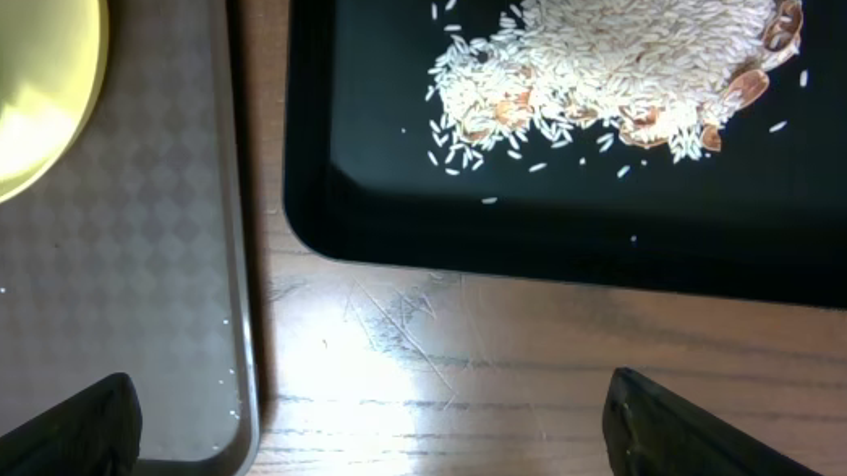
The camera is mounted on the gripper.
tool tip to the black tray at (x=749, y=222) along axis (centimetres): 13
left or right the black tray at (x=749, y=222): right
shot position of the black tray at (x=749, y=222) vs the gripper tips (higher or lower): higher
